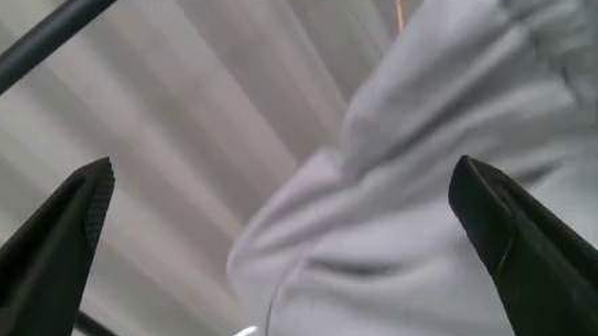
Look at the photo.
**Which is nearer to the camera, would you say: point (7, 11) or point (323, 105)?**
point (7, 11)

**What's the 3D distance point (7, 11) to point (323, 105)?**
74.9 cm

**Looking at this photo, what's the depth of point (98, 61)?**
89.7 cm

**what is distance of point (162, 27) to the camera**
93.3 cm

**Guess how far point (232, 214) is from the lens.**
119.3 cm

